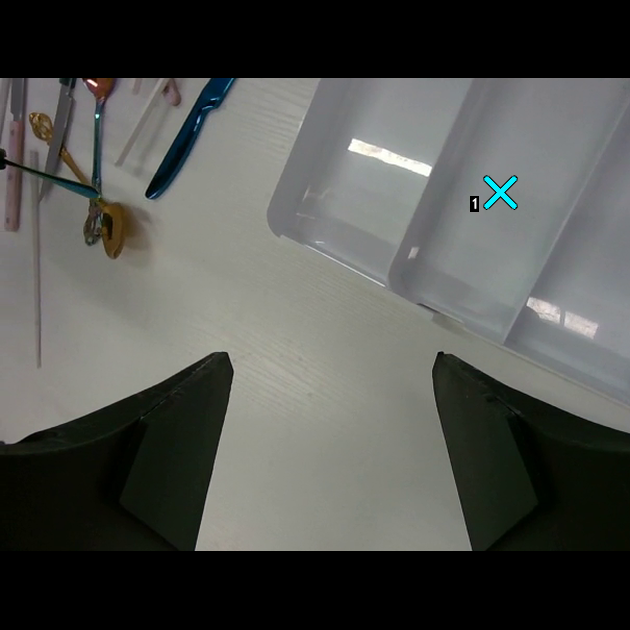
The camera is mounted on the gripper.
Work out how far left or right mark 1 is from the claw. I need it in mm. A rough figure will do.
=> right: 110
